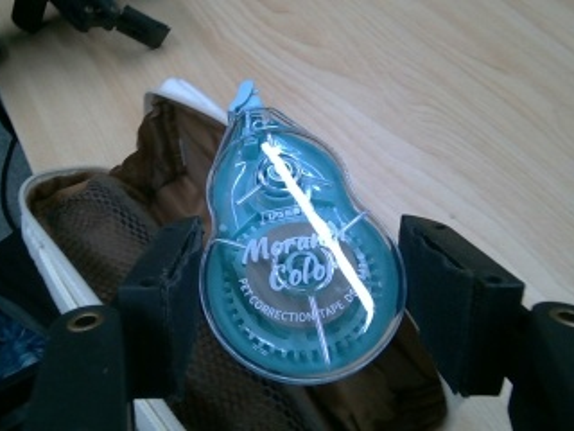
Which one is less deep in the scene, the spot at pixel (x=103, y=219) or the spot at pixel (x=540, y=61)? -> spot at pixel (x=103, y=219)
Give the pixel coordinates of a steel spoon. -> No steel spoon visible.
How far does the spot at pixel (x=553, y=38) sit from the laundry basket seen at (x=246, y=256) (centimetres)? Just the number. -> No laundry basket visible.
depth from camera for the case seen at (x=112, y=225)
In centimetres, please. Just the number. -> 19.8
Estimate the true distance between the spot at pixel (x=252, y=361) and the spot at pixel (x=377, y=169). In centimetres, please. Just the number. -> 22.4
